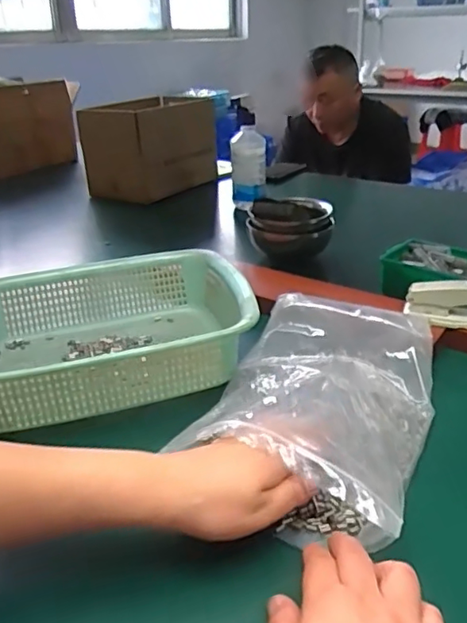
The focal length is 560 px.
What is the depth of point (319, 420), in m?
0.435
